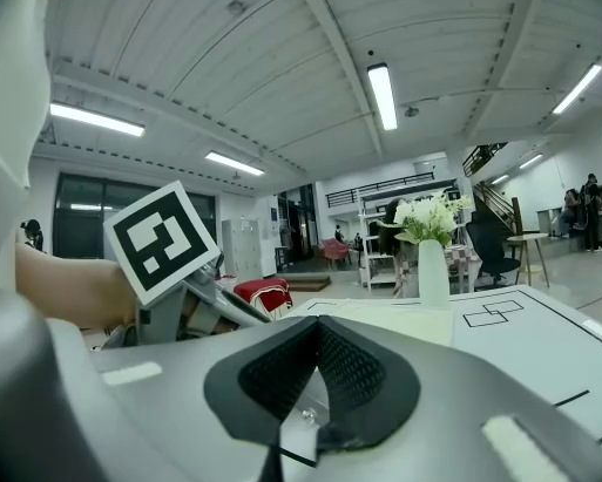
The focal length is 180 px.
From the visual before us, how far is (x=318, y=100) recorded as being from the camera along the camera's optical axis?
6.319ft

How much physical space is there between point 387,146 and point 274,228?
3430mm

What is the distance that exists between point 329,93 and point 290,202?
10.247 ft

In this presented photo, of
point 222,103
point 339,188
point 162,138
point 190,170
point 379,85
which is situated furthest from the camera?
point 339,188

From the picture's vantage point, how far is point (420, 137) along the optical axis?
262.7 centimetres

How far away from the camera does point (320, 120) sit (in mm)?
2349

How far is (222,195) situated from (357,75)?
13.392 feet

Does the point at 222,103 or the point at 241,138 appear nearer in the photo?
the point at 222,103

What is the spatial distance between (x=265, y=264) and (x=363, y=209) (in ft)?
9.52

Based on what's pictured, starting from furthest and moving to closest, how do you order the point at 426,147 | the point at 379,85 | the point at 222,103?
1. the point at 426,147
2. the point at 222,103
3. the point at 379,85

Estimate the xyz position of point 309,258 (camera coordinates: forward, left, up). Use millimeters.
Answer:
(4807, -221, -482)

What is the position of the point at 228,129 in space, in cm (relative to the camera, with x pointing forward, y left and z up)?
(236.4, 115.2, 169.4)

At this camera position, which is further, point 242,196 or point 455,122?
point 242,196

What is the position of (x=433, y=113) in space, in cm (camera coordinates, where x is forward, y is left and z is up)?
(191.3, -203.0, 198.2)

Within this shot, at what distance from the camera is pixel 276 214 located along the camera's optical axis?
4.81m

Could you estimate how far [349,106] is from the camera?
2033mm

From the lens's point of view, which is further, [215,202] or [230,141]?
[215,202]

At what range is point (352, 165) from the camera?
3.68m

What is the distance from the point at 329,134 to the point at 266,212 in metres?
2.84

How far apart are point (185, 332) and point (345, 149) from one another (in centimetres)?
382.5

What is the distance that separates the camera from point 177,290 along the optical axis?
107mm

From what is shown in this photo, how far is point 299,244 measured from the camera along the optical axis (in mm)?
4787

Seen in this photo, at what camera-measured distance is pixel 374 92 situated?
138.5cm
